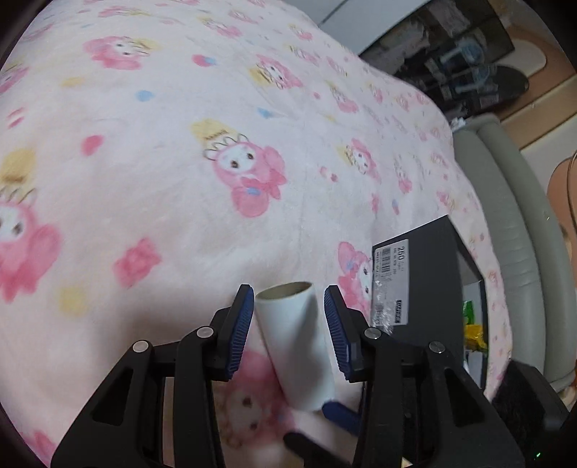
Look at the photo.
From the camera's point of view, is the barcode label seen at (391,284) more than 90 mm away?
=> Yes.
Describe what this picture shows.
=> A black gripper has its fingers around a smooth white object on a cloth printed with pink cartoon animals, beside an open black box with a label on its side.
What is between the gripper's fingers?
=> A smooth white object
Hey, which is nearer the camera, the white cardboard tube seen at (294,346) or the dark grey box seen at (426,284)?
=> white cardboard tube
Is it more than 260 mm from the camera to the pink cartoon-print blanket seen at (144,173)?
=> No.
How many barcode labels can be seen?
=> One
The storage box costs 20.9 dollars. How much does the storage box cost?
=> The storage box costs 20.9 dollars.
